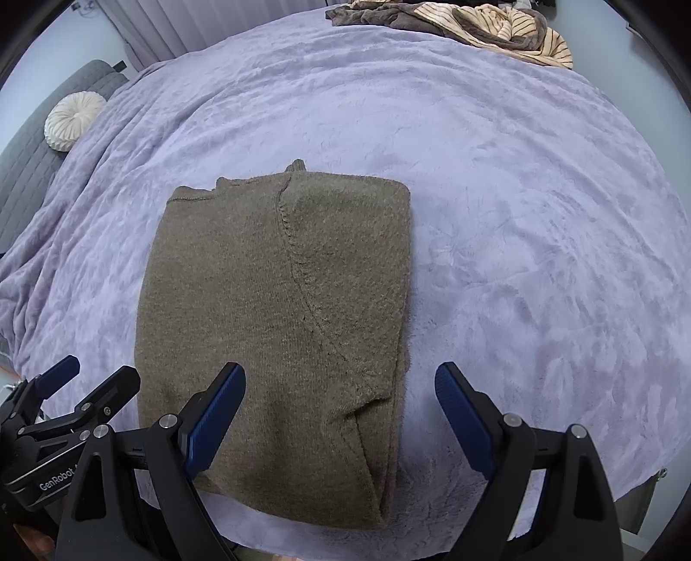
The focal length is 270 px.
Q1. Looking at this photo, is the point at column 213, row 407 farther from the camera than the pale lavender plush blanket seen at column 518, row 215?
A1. Nope.

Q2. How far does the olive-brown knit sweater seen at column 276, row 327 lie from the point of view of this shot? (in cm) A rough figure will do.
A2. Around 16 centimeters.

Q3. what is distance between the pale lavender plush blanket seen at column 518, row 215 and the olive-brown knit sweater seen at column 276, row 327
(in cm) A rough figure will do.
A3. Around 22 centimeters.

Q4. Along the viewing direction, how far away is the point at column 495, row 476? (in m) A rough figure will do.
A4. I'd say 0.05 meters.

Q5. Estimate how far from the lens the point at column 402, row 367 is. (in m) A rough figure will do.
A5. The camera is 0.16 meters from the point at column 402, row 367.

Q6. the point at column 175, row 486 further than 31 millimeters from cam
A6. Yep.

